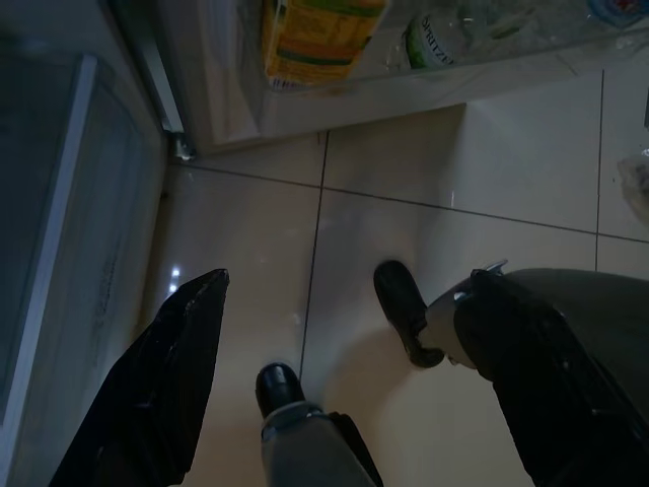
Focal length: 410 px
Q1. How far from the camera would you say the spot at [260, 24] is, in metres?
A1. Roughly 0.280 metres

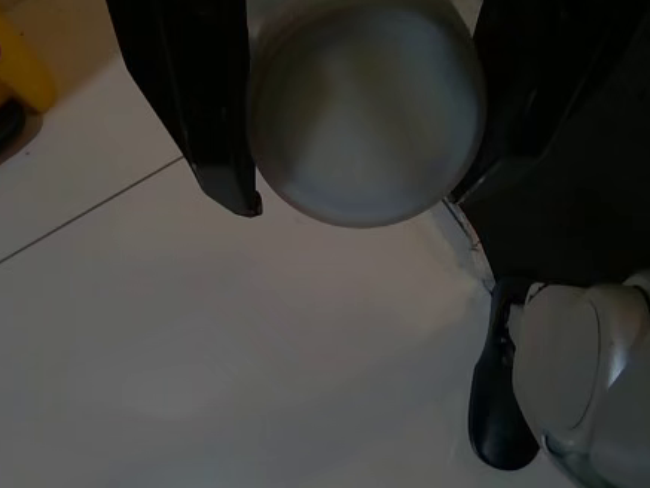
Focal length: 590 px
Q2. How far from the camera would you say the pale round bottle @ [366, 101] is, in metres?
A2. Roughly 0.088 metres

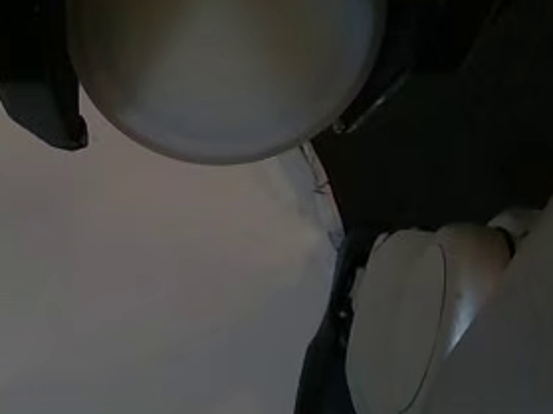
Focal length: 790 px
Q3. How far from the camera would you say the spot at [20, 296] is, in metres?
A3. Roughly 0.591 metres

